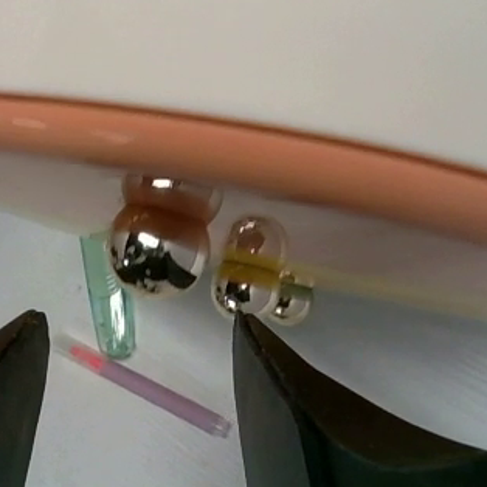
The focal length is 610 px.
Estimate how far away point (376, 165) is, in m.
0.08
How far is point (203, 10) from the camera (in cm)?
8.8
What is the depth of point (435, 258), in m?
0.11
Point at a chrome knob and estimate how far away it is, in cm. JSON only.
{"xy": [158, 247], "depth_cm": 12.7}
